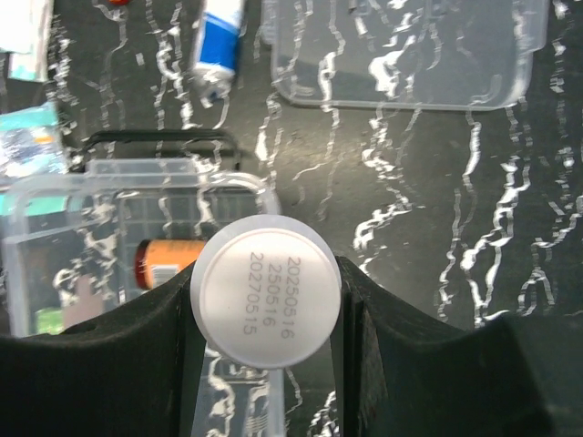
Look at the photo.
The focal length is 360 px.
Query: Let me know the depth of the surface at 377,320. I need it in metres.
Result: 0.078 meters
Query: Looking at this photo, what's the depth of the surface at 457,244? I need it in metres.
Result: 0.344 meters
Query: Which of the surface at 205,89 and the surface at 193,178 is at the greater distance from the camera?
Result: The surface at 205,89
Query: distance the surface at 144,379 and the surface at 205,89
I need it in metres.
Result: 0.297 meters
